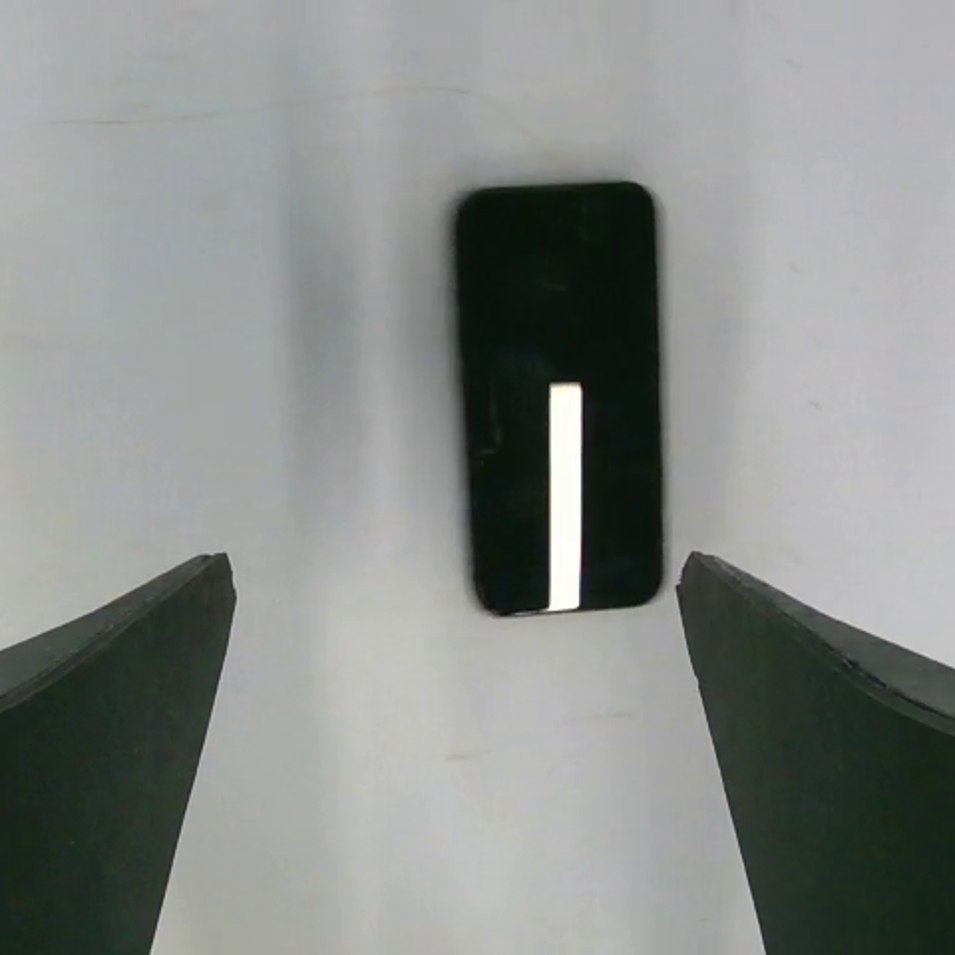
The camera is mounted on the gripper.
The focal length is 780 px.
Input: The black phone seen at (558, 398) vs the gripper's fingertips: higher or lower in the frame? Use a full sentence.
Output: The black phone seen at (558, 398) is higher in the frame.
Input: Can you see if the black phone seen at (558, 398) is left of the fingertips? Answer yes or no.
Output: no
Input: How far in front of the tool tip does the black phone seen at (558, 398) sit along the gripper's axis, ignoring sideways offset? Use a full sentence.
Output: Moving straight along its axis, the tool tip reaches the level of the black phone seen at (558, 398) after 11.5 cm.
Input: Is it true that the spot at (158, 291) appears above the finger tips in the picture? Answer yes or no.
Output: Yes.
